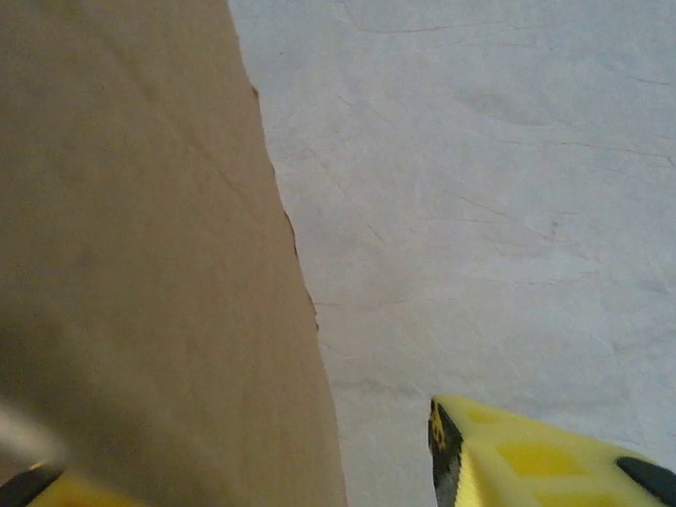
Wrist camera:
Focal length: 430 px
- Is the camera more than 5 inches away from pixel <297, 232>? (Y/N)
= Y
- How far from the camera would you say pixel <619, 211> is (inches)? Digits only.
= 8.1
- Depth estimate for pixel <502, 153>, please. (in inches) Digits only.
= 8.4
- please estimate depth for pixel <484, 37>
(in inches) Digits only.
= 8.5
